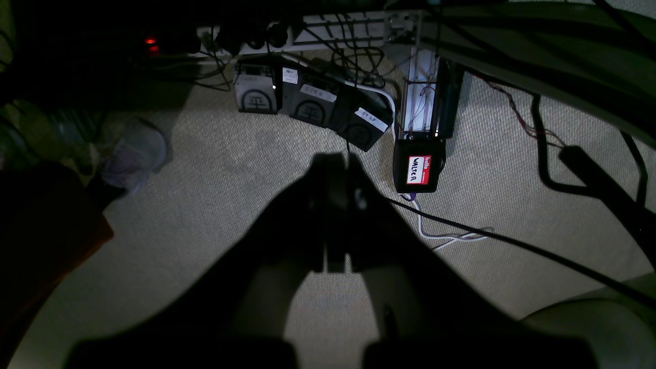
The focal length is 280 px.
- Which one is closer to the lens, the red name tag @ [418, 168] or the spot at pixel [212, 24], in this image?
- The spot at pixel [212, 24]
